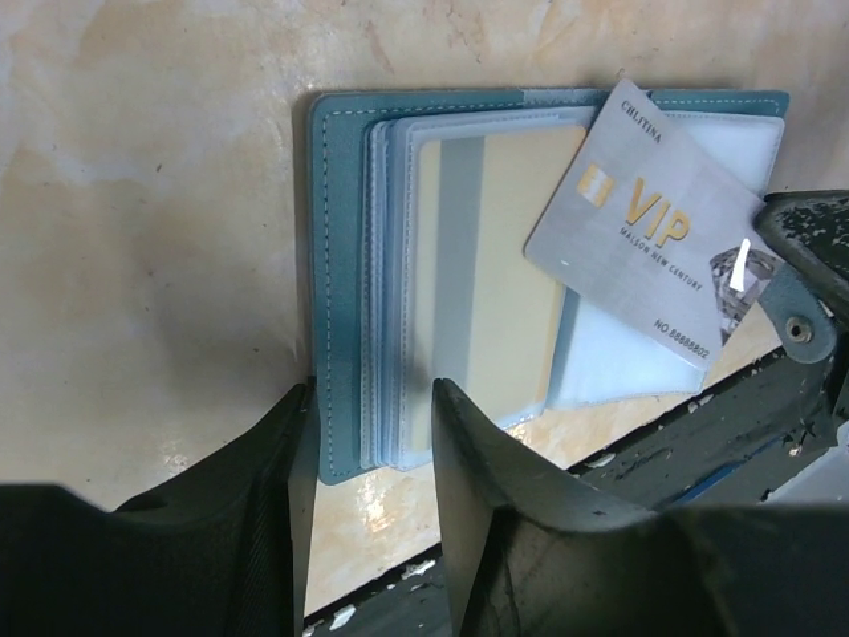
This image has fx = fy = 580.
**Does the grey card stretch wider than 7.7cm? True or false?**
False.

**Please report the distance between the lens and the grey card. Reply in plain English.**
In this image, the depth of the grey card is roughly 16.7cm.

